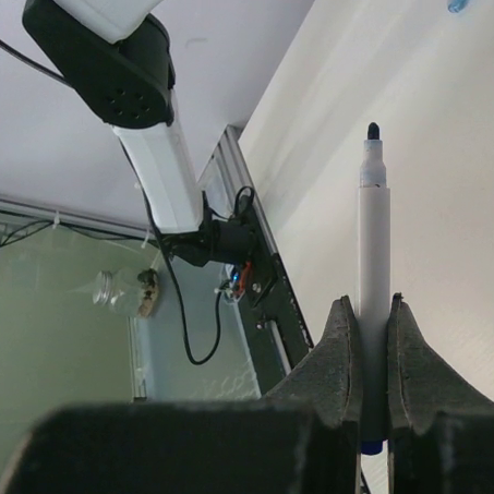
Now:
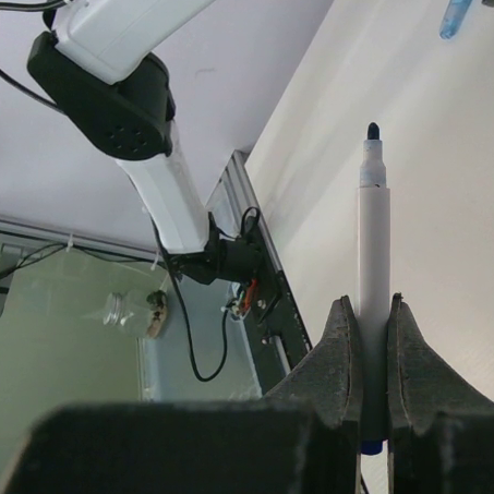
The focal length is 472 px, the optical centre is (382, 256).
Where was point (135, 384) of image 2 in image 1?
[127, 363]
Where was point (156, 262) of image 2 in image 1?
[147, 240]
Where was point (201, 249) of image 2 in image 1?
[195, 228]
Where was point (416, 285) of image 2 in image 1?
[419, 276]
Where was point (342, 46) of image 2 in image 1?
[342, 17]
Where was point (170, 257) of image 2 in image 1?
[163, 237]
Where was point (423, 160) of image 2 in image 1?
[428, 143]
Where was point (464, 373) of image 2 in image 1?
[469, 367]
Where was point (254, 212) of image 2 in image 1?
[248, 191]
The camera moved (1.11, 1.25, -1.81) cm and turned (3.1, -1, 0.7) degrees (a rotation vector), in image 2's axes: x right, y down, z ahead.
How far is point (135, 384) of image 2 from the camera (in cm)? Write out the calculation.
Match in image 1: (127, 363)
Lens distortion: small
Without the rotation = (127, 363) rotated by (-3.1, 1, -0.7) degrees = (136, 392)
Parallax in y = 392 − 384 = 8 px, too small to triangulate
Depth by eye ≈ 114.1 cm
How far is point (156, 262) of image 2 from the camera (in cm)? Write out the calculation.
Match in image 1: (147, 240)
Lens distortion: small
Without the rotation = (147, 240) rotated by (-3.1, 1, -0.7) degrees = (157, 268)
Parallax in y = 268 − 262 = 6 px, too small to triangulate
Depth by eye ≈ 103.3 cm
